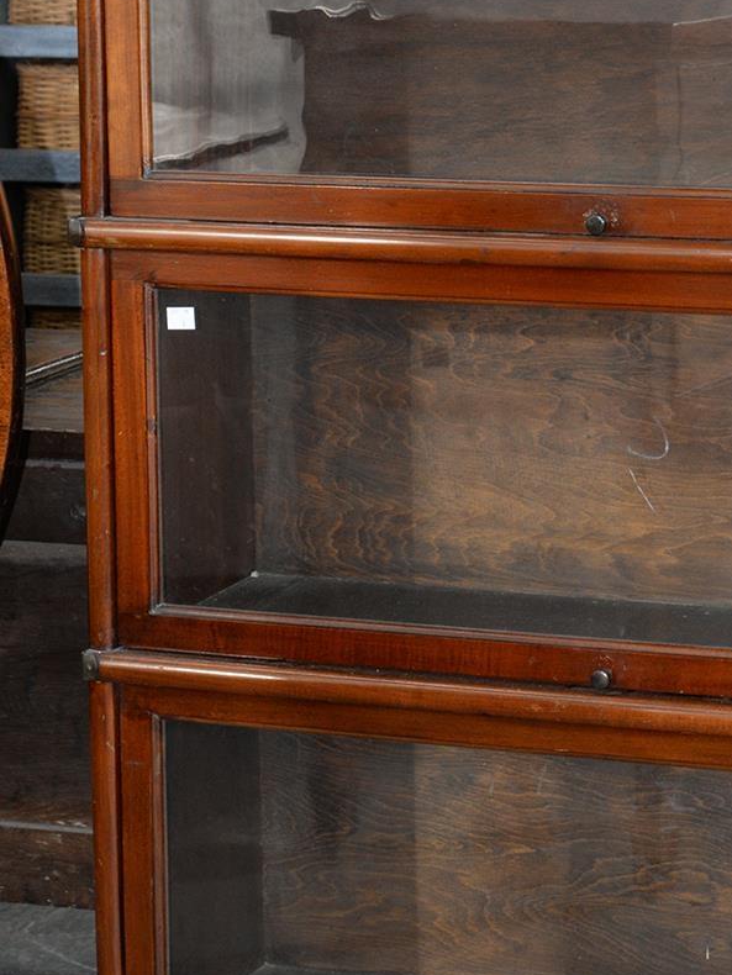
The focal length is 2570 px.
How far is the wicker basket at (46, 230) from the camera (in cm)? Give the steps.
Edges: (52, 187), (52, 273)
True size ≈ 18.3 cm
Size in pixels = 273 - 187 = 86 px
Depth = focal length * true size / size in pixels = 2570 * 18.3 / 86 = 546.9 cm
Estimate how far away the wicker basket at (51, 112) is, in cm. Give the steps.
Edges: (48, 63), (48, 150)
True size ≈ 18.7 cm
Size in pixels = 150 - 63 = 87 px
Depth = focal length * true size / size in pixels = 2570 * 18.7 / 87 = 552.4 cm
